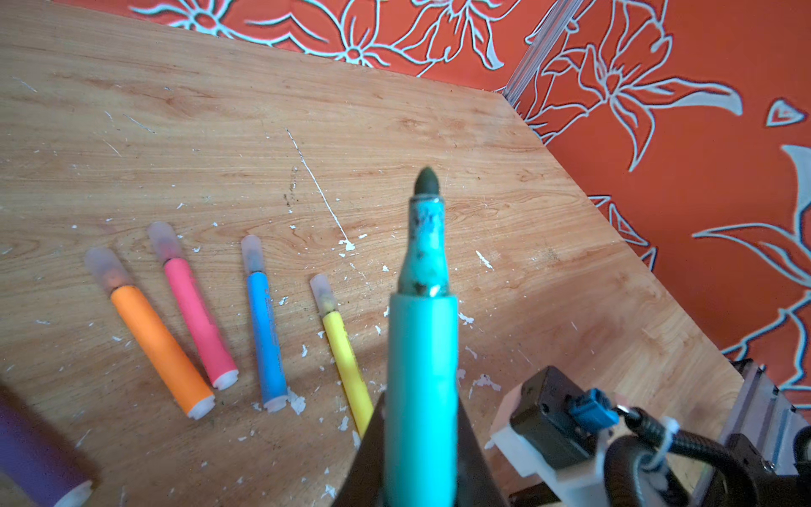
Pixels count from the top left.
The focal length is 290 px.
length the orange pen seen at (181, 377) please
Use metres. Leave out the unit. 0.137
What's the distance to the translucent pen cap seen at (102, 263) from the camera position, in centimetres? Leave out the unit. 19.7
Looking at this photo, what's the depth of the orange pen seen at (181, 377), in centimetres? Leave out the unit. 17.9
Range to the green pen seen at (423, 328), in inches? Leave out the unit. 2.2
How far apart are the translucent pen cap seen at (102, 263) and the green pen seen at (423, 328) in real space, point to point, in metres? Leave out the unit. 0.260
